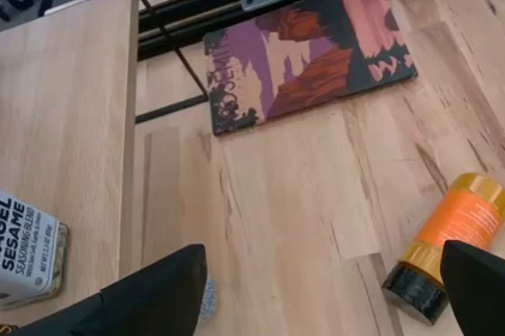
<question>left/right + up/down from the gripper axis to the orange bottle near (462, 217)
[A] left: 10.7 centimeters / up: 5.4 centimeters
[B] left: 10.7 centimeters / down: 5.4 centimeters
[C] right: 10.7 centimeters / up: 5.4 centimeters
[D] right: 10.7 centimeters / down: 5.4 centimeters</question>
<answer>[D]</answer>
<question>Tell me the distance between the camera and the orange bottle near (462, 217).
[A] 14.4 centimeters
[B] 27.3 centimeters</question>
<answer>[B]</answer>
